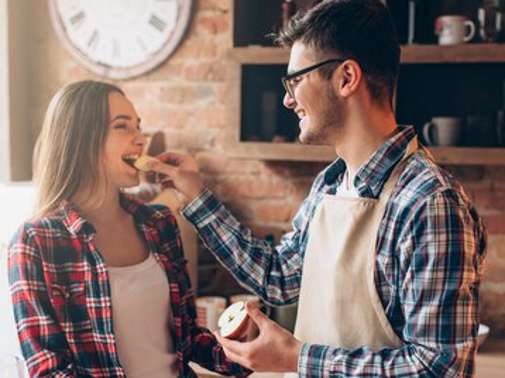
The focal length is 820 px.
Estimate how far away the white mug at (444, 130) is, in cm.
282.4
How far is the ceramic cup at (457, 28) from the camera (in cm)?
277.3
